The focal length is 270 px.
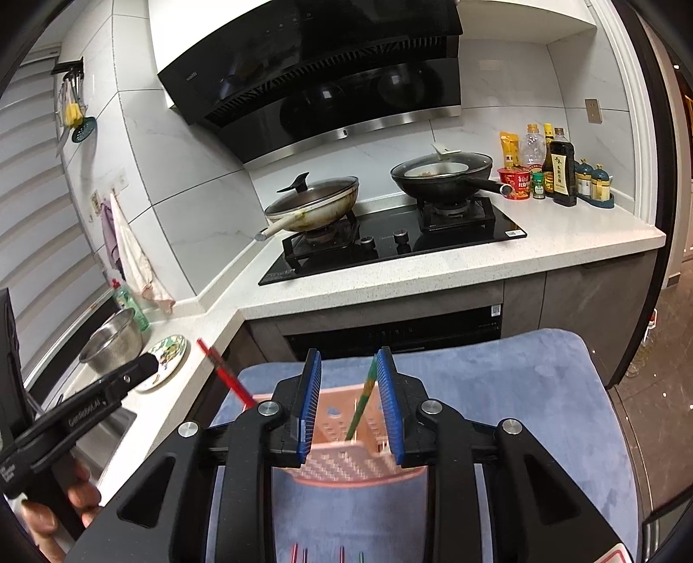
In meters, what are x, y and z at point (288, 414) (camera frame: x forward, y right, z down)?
(0.078, -0.019, 0.039)

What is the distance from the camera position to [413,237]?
28.63 inches

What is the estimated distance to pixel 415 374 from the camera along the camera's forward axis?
1.364 ft

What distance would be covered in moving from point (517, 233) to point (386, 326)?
0.420 m

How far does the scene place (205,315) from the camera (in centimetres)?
71.0

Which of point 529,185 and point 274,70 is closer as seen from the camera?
point 274,70

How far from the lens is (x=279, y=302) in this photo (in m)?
0.652

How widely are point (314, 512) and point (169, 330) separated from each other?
699mm

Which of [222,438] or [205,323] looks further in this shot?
[205,323]

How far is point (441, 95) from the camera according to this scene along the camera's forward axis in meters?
0.701

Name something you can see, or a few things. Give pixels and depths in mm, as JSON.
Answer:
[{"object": "green chopstick", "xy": [362, 402], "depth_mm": 210}]

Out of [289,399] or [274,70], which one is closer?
[289,399]

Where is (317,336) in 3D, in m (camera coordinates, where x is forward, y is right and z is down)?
(0.717, -0.084, 0.122)

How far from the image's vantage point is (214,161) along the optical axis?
82.9cm

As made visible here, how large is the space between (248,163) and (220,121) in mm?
245

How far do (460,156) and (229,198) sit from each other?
0.834 meters

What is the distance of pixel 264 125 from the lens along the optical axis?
0.809 m

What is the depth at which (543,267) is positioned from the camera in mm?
491
